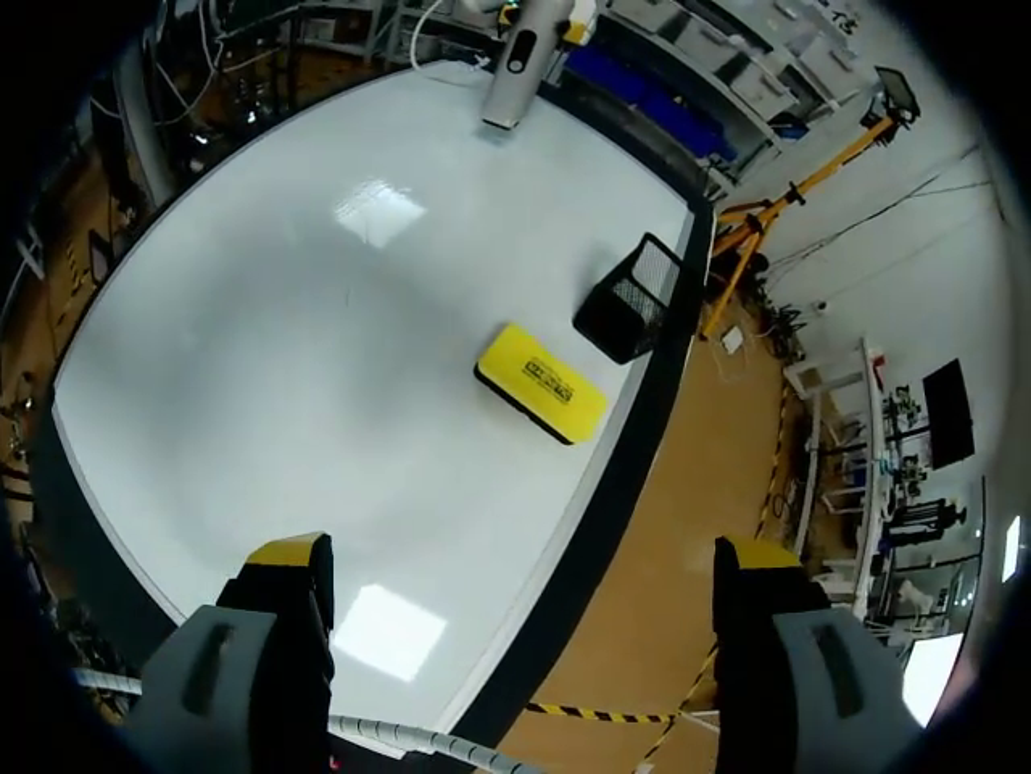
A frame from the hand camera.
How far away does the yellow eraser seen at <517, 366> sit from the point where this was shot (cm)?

27 cm

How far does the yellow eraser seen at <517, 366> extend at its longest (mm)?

110 mm

